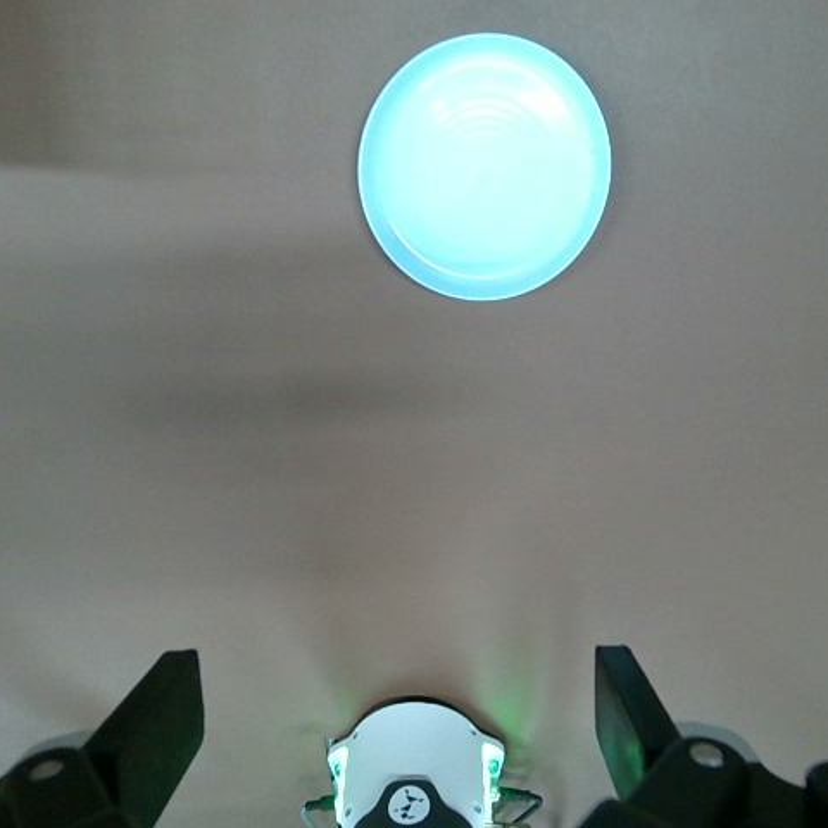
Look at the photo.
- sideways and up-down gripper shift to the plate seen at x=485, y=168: 0.046 m to the right, 0.205 m up
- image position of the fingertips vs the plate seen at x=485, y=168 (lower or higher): lower
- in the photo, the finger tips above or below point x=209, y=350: below
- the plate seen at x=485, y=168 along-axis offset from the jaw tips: 0.357 m
